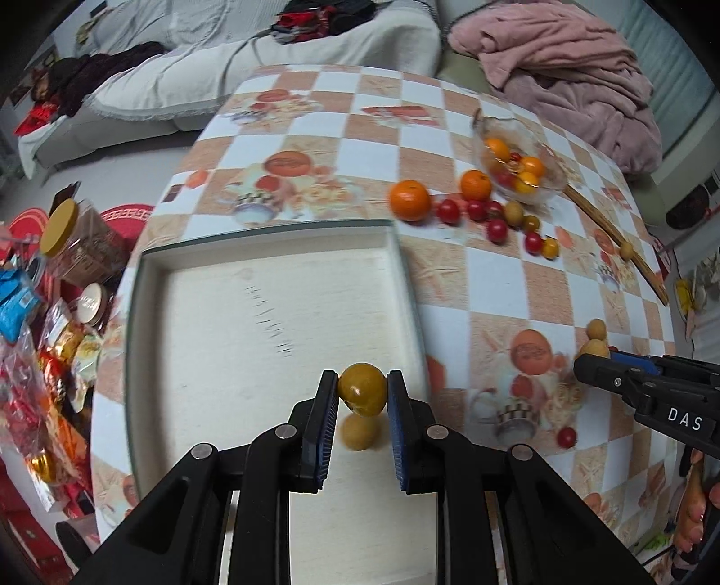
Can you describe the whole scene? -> A table with a checkered, fruit-patterned cover holds a shallow white tray, a clear bowl and a scatter of orange, red and yellow round fruits. A black gripper holds a small round item above the tray, and another black device marked DAS is at the right. Behind the table is a seat draped in pale covers and a heap of pink fabric, while jars and colorful packets sit on the left.
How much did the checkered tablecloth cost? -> The photo can't show what the tablecloth cost, so I can't tell.
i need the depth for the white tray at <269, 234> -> 7.6 in.
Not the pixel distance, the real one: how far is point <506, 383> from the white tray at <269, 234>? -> 8.6 in.
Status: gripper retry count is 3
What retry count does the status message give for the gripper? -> The gripper retry count is 3.
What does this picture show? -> A black gripper holds a small round yellow-brown item over a shallow white tray on a checkered table, with small round fruits nearby.
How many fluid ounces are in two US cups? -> 16 fluid ounces
